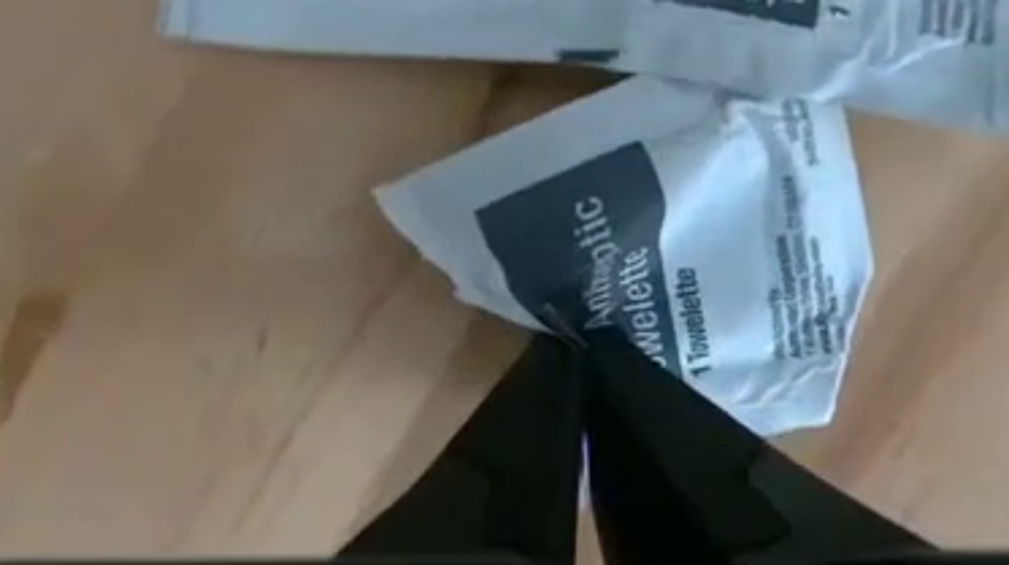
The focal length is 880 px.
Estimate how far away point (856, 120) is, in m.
0.09
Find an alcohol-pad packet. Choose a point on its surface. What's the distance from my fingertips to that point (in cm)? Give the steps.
Where the fingertips would meet: at (591, 364), depth ≈ 10.9 cm
Alcohol-pad packet: at (655, 217), depth ≈ 8.7 cm
Forward = object depth - fingertip depth = 8.7 - 10.9 = -2.2 cm
Right of the fingertips ≈ 0.4 cm
Down from the fingertips ≈ -1.8 cm
Straight-line distance = √(forward² + right² + down²) = √((-2.2)² + 0.4² + (-1.8)²) = 2.9 cm
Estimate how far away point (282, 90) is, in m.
0.09
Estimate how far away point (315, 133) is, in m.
0.09
